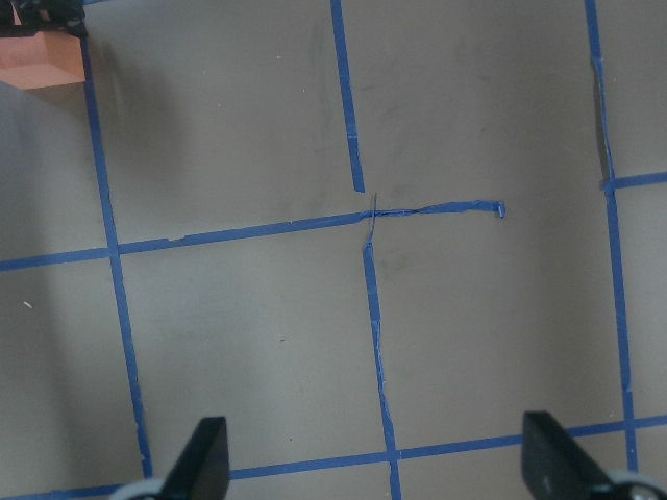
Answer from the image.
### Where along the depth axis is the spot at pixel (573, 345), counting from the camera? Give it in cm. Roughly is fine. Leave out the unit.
48

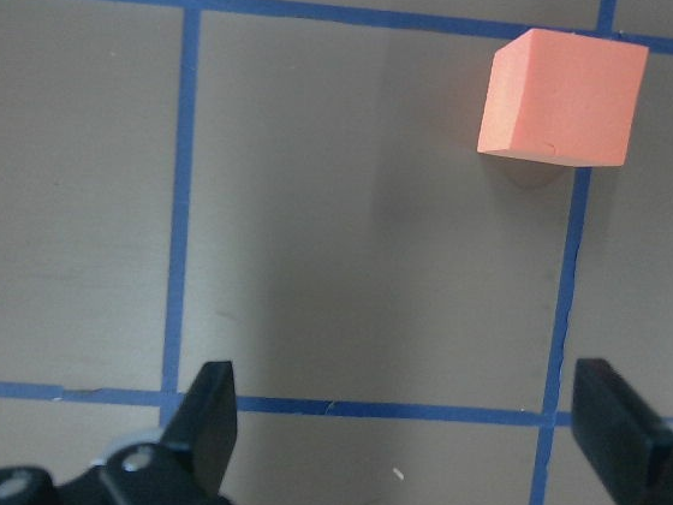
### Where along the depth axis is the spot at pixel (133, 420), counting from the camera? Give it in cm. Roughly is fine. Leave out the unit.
36

